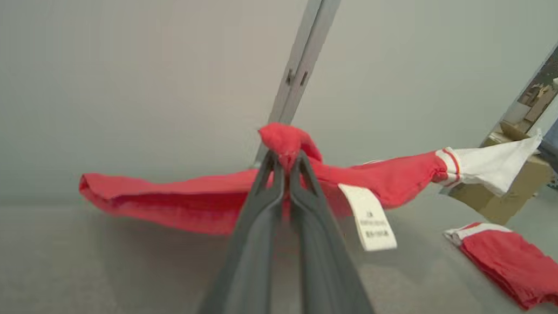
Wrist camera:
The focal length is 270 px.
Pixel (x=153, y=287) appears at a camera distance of 0.221 m.
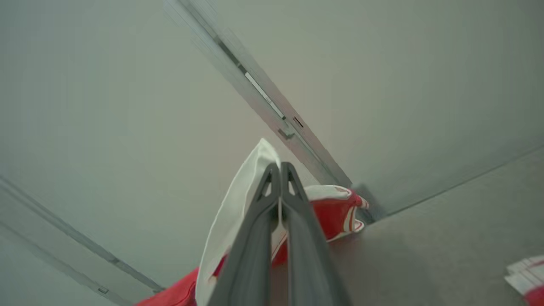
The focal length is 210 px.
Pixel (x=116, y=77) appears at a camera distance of 0.447 m.
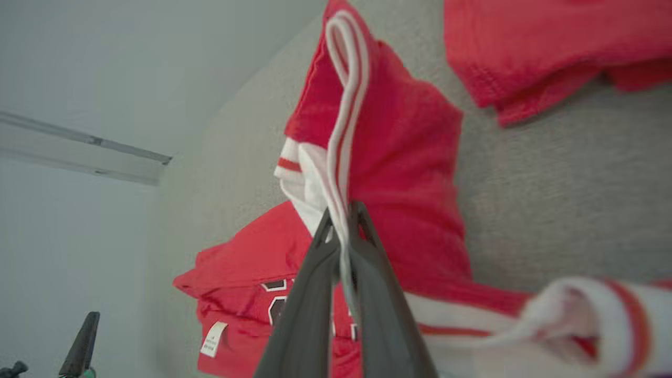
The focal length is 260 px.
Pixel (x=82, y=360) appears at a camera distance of 0.356 m.
